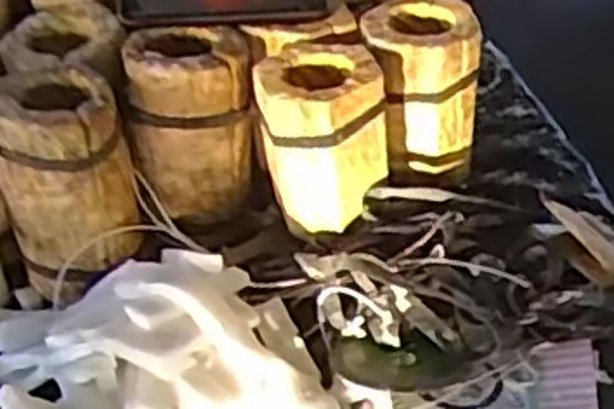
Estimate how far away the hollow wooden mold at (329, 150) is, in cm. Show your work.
Edge pixels: (316, 42), (316, 235)
Real span: about 14.3 cm
Span in the image = 235 - 42 = 193 px
Focal length: about 1000 px
Distance from the camera = focal length * real span / span in the image = 1000 * 14.3 / 193 = 74.1 cm
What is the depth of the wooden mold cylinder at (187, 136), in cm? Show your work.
Edge pixels: (188, 25), (199, 223)
Real span: about 15.1 cm
Span in the image = sqrt((199 - 188)^2 + (223 - 25)^2) = 198 px
Distance from the camera = focal length * real span / span in the image = 1000 * 15.1 / 198 = 76.3 cm
